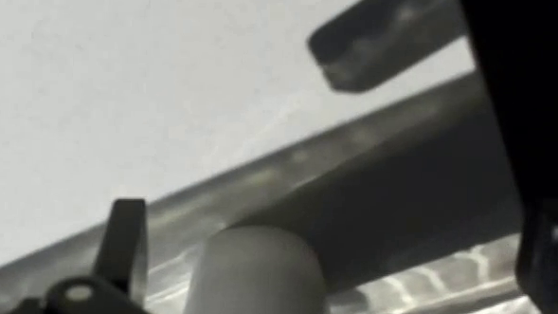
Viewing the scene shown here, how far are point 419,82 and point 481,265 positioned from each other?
6.3 cm

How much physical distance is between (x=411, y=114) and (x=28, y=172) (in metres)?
0.099

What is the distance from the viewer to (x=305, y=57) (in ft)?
0.527

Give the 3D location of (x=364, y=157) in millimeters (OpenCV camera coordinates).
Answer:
(21, 0, 178)

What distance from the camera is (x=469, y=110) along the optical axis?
17.0 cm

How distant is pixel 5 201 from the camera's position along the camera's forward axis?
7.27 inches

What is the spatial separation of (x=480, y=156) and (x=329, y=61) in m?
0.047

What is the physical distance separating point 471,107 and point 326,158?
36 mm

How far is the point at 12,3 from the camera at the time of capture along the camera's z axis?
0.150 m

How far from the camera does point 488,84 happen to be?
0.166 meters

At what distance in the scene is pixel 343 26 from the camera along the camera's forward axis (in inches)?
6.16

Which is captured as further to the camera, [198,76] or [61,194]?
[61,194]

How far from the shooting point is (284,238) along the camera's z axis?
0.190m

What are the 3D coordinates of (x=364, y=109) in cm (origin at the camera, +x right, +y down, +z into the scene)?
(2.0, -1.1, 16.9)

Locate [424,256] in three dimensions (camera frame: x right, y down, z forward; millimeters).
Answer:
(40, 28, 198)

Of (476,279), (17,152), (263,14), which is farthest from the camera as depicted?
(476,279)

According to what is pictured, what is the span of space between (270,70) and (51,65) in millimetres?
52

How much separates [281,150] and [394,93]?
3.1cm

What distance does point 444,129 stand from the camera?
0.173 metres

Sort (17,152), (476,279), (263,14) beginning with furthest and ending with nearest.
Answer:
(476,279), (17,152), (263,14)

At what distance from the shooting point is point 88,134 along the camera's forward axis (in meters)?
0.172

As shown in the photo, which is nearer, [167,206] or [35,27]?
[35,27]
